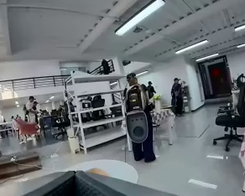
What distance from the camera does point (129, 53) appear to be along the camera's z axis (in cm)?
463.0

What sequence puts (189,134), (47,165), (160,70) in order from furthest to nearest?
(160,70), (189,134), (47,165)

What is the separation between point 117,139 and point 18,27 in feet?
11.86

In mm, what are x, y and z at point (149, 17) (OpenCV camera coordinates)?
(727, -1874, 2882)

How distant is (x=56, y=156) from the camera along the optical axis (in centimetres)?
245.8

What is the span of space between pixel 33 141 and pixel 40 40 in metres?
2.90

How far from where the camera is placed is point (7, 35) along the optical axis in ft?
5.16

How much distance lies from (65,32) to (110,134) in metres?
2.85

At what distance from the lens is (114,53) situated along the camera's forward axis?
4.41 meters

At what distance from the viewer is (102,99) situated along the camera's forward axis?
12.873 feet

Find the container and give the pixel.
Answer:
(98, 171)

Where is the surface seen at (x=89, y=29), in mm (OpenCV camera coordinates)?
(-691, -1641, 2796)

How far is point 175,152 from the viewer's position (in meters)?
2.27

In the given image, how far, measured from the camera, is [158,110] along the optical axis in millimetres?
2518

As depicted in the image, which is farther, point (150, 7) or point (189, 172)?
point (150, 7)

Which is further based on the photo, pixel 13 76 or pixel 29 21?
pixel 13 76

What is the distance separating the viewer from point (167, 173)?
1633mm

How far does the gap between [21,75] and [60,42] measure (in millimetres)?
3059
